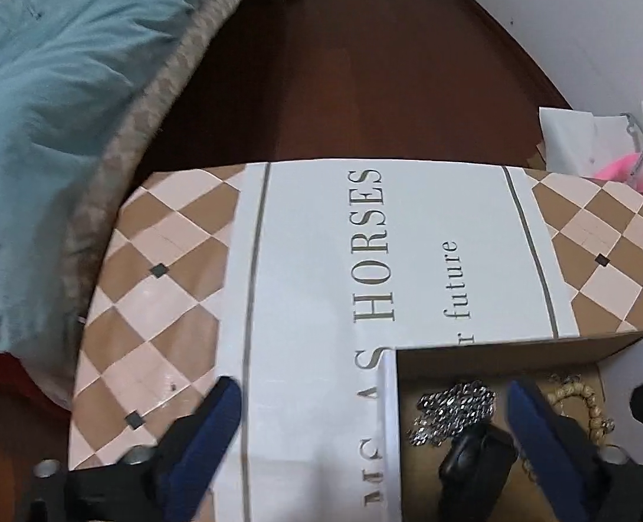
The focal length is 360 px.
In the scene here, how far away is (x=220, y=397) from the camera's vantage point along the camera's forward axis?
96mm

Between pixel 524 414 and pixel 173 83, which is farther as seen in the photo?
pixel 173 83

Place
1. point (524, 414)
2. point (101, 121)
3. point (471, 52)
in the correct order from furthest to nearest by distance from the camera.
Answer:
1. point (471, 52)
2. point (101, 121)
3. point (524, 414)

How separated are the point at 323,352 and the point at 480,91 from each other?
1.27m

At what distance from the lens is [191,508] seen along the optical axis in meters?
0.07

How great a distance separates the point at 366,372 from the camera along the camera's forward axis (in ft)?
0.75

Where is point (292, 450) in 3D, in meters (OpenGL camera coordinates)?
(-0.021, -0.118, -0.204)

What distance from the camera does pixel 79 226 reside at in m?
0.33

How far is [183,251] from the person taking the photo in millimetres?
287

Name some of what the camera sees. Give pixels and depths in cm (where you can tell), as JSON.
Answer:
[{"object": "tan bead bracelet", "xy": [586, 393]}, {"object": "white runner", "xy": [370, 244], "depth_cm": 27.8}, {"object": "blue quilt", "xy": [16, 114]}, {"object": "silver chain", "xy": [453, 409]}, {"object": "checkered cloth", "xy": [158, 279], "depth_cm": 27.5}, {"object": "open cardboard box", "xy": [391, 474], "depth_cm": 13.4}]

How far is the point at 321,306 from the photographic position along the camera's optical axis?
0.25 metres

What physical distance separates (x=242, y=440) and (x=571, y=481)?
0.20 m

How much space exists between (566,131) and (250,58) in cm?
120.5

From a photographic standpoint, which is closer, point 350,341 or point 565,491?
point 565,491

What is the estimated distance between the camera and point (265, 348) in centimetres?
24.1

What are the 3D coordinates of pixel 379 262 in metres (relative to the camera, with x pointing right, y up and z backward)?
(0.043, -0.001, -0.269)

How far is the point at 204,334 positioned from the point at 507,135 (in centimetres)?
111.1

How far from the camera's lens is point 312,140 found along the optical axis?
1.01 meters
